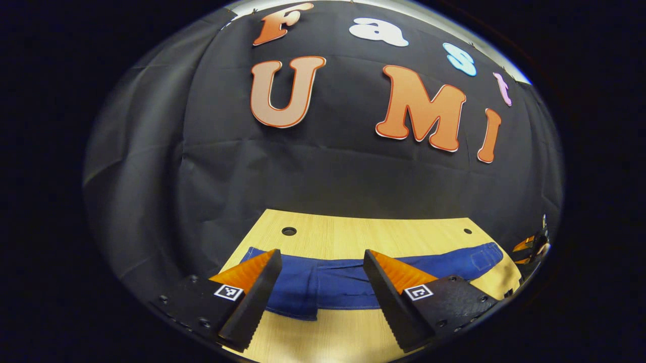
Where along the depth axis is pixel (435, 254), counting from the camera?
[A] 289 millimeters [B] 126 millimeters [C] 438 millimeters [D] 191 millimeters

C

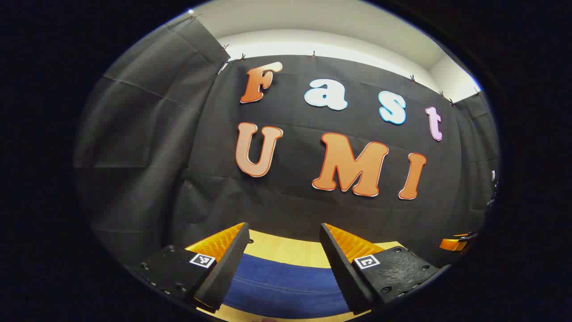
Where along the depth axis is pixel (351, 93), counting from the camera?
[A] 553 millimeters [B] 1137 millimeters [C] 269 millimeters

A

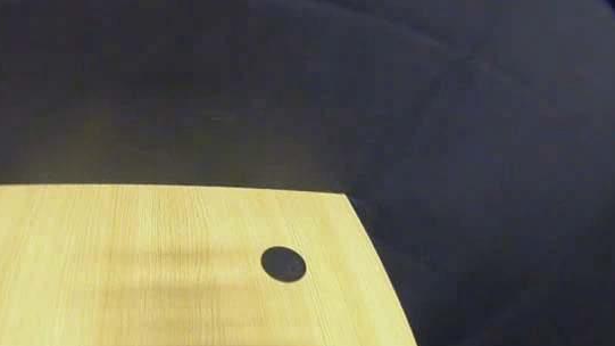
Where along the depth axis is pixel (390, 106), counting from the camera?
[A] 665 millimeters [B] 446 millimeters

B

